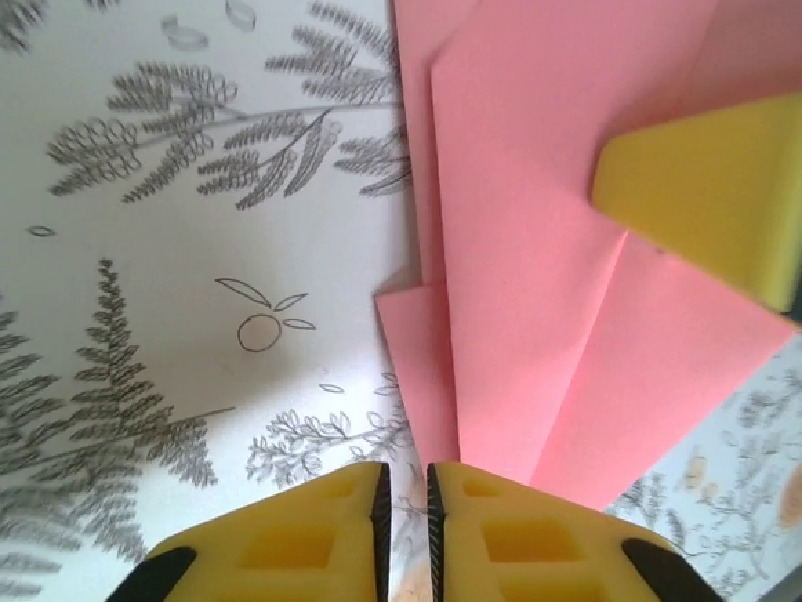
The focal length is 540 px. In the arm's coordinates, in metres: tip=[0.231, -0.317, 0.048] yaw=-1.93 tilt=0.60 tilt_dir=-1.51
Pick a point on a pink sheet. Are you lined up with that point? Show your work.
Pink sheet: pixel (543, 73)
Going straight down, the gripper lands at: (333, 416)
Gap right in the image ~ 0.044 m
Gap up in the image ~ 0.073 m
Image right, in the arm's axes = (cos(yaw), sin(yaw)) = (cos(-1.93), sin(-1.93)) = (-0.352, -0.936)
Image up, in the arm's axes = (-sin(yaw), cos(yaw)) = (0.936, -0.352)
Move = gap right * image right + gap up * image up = 0.044 * (-0.352, -0.936) + 0.073 * (0.936, -0.352) = (0.053, -0.067) m
Target = tip + move = (0.231, -0.317) + (0.053, -0.067) = (0.284, -0.384) m
Distance to move = sqrt(0.053**2 + (-0.067)**2) = 0.085 m
Lined up (within 0.02 m)? 0.085 >= 0.02, so no
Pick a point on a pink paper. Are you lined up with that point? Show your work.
Pink paper: pixel (414, 314)
Going straight down, the gripper lands at: (333, 416)
Gap right in the image ~ 0.018 m
Gap up in the image ~ 0.022 m
Image right, in the arm's axes = (cos(yaw), sin(yaw)) = (cos(-1.93), sin(-1.93)) = (-0.352, -0.936)
Image up, in the arm's axes = (-sin(yaw), cos(yaw)) = (0.936, -0.352)
Move = gap right * image right + gap up * image up = 0.018 * (-0.352, -0.936) + 0.022 * (0.936, -0.352) = (0.014, -0.025) m
Target = tip + move = (0.231, -0.317) + (0.014, -0.025) = (0.245, -0.342) m
Distance to move = sqrt(0.014**2 + (-0.025)**2) = 0.029 m
Lined up (within 0.02 m)? 0.029 >= 0.02, so no
